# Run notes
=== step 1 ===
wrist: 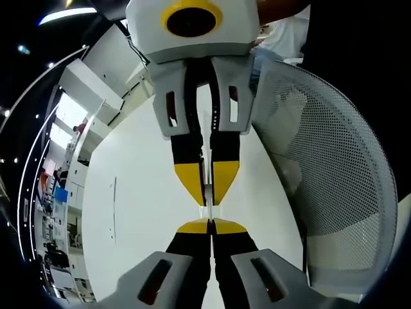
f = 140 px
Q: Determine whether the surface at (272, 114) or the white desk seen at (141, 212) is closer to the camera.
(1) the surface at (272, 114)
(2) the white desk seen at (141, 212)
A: 1
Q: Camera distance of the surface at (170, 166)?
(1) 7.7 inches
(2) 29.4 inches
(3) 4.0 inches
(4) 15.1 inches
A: 4
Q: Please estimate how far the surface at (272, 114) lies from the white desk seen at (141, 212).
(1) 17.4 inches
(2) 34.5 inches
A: 1
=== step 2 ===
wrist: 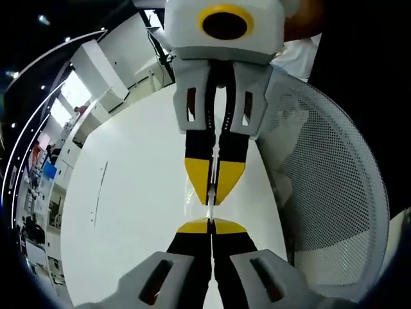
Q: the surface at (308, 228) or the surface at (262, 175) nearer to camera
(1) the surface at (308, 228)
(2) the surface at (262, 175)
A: 1
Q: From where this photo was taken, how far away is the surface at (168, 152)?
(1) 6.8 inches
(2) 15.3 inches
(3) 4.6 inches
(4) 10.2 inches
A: 2
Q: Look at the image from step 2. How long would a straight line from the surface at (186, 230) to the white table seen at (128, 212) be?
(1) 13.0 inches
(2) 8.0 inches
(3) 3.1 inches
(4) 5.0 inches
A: 1
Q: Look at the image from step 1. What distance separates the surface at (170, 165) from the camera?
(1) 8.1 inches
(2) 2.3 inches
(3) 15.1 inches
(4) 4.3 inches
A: 3
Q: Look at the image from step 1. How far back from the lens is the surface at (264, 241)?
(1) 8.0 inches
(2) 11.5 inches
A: 1
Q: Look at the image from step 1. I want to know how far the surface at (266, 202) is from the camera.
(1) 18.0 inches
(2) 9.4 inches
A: 2
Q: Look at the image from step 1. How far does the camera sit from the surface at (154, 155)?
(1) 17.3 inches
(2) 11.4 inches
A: 1
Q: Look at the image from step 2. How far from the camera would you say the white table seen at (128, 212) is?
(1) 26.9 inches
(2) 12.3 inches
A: 2
